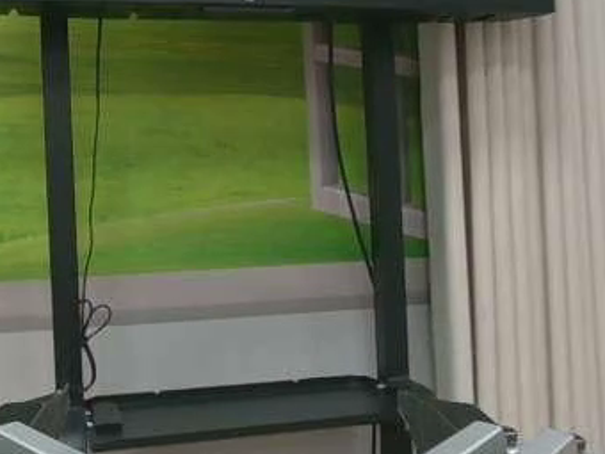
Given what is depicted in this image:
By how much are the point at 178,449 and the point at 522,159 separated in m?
0.739

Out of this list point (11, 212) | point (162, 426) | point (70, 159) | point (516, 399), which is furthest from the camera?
point (516, 399)

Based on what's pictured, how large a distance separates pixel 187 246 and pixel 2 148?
348 millimetres

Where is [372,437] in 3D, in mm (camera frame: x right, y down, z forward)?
(113, 348, 1171)

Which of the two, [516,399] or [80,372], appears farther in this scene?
[516,399]

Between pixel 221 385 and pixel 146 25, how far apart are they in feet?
2.069

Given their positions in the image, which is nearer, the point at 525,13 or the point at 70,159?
the point at 70,159

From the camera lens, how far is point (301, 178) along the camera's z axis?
1.241m

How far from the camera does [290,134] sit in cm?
123.8

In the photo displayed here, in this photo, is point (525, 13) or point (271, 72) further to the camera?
point (271, 72)

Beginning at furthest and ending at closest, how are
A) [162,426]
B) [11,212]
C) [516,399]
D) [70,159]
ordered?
1. [516,399]
2. [11,212]
3. [70,159]
4. [162,426]

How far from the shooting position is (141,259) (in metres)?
1.154

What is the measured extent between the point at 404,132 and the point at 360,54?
0.161 meters

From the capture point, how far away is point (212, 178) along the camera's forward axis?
1194mm

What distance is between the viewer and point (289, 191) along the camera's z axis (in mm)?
1234

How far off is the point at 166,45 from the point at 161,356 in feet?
1.746

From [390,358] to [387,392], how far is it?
0.234ft

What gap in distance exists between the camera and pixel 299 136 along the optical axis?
1.242 metres

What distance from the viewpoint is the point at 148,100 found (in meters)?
1.164

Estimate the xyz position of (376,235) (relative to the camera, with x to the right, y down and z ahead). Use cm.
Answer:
(11.7, 1.5, 117.5)

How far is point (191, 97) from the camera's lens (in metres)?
1.186

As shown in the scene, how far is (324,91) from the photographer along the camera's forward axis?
49.54 inches

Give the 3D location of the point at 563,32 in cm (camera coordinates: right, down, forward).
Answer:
(42.7, -32.3, 123.6)
